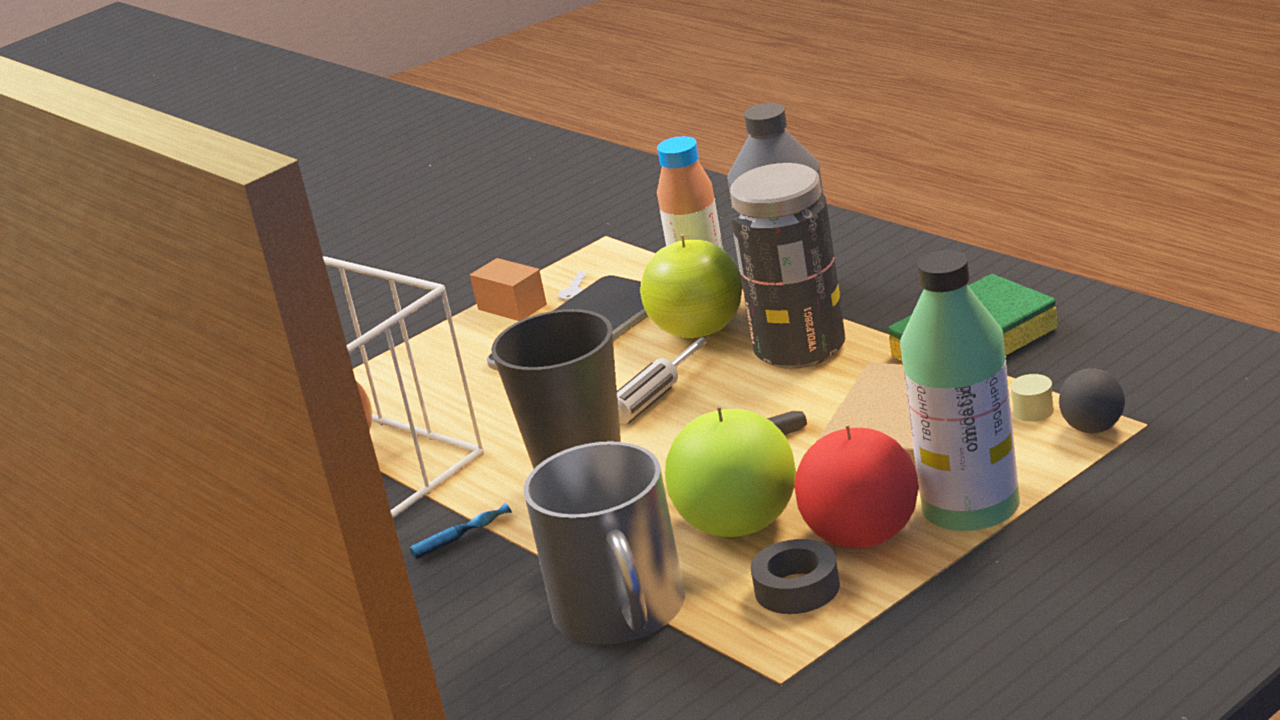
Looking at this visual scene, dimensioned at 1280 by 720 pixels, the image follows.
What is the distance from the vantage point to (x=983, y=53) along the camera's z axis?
381.1 centimetres

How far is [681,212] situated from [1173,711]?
633mm

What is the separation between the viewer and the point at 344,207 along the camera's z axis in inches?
78.48

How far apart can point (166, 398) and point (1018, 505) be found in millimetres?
720

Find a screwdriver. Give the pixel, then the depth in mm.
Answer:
(651, 384), 1562 mm

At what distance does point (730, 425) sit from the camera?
1.374 meters

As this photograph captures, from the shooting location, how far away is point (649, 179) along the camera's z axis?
193.1cm

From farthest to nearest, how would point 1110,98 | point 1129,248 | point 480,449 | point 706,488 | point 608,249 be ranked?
point 1110,98 > point 1129,248 > point 608,249 > point 480,449 > point 706,488

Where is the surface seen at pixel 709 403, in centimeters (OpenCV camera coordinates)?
(5.0, 3.1, 156.0)

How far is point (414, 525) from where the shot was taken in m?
1.486

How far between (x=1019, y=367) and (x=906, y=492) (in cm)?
23.4

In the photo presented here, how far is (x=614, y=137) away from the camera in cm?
376.2

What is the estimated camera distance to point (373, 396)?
63.12 inches

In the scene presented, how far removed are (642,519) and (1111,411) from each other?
1.093 ft

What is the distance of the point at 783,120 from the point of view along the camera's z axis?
1.597 m

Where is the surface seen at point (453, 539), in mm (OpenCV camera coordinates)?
(-124, 119, 1451)

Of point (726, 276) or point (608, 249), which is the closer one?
point (726, 276)

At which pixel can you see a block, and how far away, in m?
[508,289], 1.716 m

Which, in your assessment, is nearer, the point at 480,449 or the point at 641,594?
the point at 641,594
